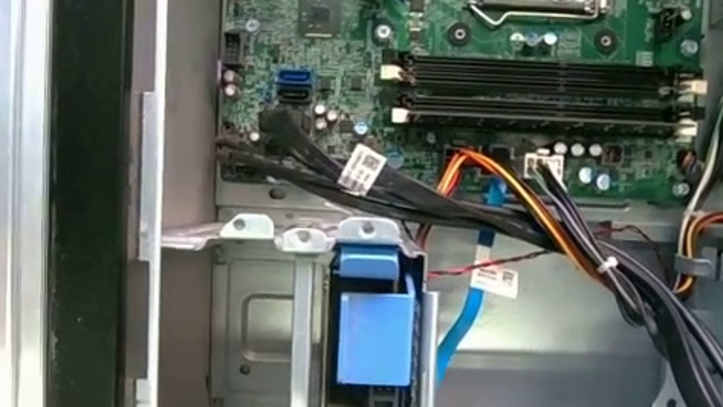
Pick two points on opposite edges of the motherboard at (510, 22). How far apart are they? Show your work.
True span ~ 24.3 cm
Endpoints: (225, 13), (700, 29)
Apparent span = sqrt((700 - 225)**2 + (29 - 13)**2) = 475 px
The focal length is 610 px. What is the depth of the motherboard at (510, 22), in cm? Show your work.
Depth = focal length * true span / apparent span = 610 * 24.3 / 475 = 31.2 cm
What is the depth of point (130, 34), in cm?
15.4
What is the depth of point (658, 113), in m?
0.301
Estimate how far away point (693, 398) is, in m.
0.216
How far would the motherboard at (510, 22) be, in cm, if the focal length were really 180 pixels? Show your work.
Depth = focal length * true span / apparent span = 180 * 24.3 / 475 = 9.2 cm
